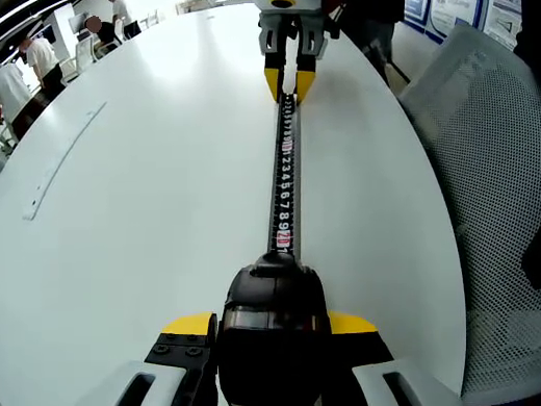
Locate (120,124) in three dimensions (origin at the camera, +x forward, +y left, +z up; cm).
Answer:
(29.9, 25.9, 13.5)

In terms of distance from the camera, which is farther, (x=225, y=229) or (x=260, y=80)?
(x=260, y=80)

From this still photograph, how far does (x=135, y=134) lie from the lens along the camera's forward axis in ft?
0.899

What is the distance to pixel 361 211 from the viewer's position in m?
0.189

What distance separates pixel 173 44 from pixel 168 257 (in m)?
0.740

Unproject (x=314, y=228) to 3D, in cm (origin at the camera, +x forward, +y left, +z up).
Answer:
(18.3, -3.7, -2.1)

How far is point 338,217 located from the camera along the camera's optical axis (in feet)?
0.615

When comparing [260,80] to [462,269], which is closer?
[462,269]

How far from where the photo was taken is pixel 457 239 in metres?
0.187

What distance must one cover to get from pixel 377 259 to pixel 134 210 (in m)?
0.238

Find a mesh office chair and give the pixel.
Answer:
(510, 225)

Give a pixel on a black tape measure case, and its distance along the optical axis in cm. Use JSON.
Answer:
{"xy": [273, 333], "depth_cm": 6.7}

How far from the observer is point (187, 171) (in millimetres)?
225

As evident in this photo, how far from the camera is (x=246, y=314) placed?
7.4 centimetres

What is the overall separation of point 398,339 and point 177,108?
0.389 metres

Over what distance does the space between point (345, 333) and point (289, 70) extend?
39.7 cm

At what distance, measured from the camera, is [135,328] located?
0.139 meters

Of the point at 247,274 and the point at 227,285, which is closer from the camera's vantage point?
the point at 247,274

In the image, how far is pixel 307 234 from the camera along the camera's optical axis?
0.180 metres
